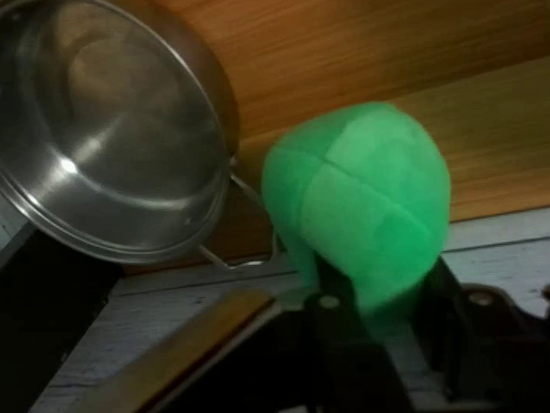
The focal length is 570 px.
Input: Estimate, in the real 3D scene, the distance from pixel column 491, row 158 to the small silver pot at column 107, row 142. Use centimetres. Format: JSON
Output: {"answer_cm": 15.5}
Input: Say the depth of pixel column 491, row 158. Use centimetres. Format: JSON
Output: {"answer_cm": 21.7}
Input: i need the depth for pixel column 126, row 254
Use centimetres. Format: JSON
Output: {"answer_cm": 23.9}
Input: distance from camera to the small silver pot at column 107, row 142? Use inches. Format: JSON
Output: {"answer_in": 9.6}
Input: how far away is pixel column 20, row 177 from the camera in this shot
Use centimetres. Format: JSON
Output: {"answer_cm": 22.9}
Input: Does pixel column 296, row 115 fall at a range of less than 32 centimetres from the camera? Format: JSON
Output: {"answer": true}
